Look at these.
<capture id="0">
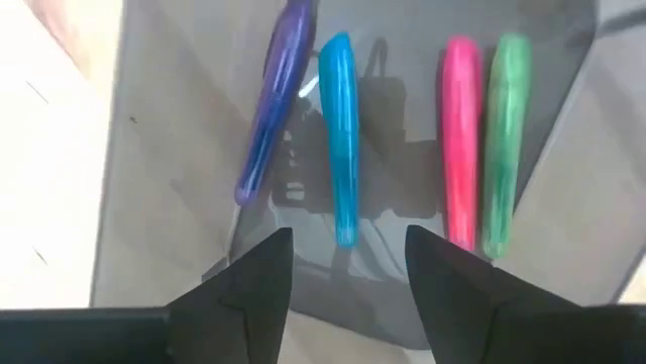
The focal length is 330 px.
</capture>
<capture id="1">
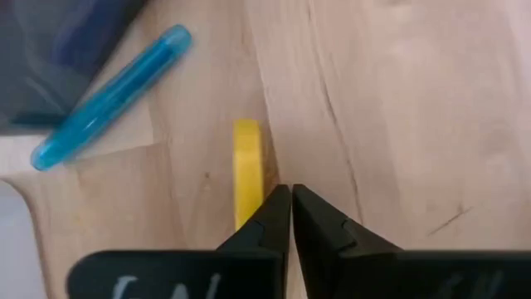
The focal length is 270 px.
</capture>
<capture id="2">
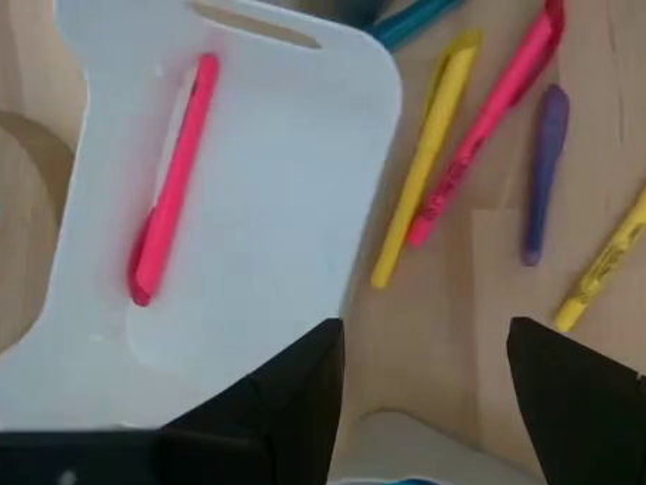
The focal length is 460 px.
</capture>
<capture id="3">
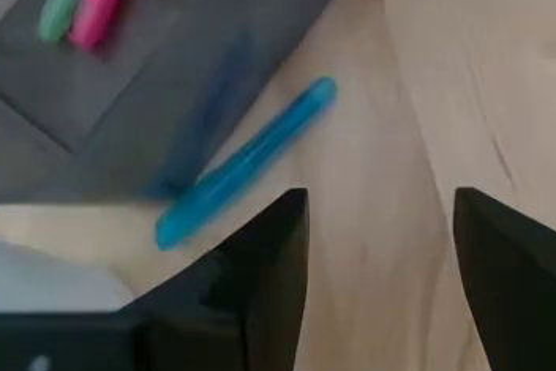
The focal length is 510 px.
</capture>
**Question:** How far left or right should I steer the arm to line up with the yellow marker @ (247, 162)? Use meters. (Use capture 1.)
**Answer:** left: 0.017

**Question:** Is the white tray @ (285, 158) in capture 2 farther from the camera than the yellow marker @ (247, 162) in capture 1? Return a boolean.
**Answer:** True

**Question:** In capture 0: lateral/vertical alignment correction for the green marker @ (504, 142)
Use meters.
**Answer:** right: 0.063; up: 0.026

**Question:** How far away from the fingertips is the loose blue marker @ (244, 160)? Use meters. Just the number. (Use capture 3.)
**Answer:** 0.097

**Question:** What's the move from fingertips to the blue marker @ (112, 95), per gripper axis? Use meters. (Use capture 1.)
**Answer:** left: 0.078; up: 0.039; forward: 0.021

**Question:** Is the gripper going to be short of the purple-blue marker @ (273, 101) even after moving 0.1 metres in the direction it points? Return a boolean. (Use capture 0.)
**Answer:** False

